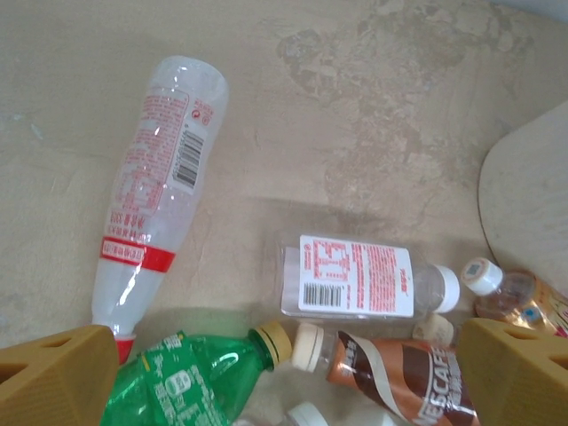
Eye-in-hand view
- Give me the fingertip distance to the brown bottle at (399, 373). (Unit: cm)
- 17.3 cm
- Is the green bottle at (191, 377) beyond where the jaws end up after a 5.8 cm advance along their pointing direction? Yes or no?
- Yes
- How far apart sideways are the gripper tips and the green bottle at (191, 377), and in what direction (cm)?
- Left by 5.5 cm
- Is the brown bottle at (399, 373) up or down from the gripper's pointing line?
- Down
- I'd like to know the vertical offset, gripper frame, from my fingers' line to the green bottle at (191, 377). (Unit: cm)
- Down by 11.0 cm
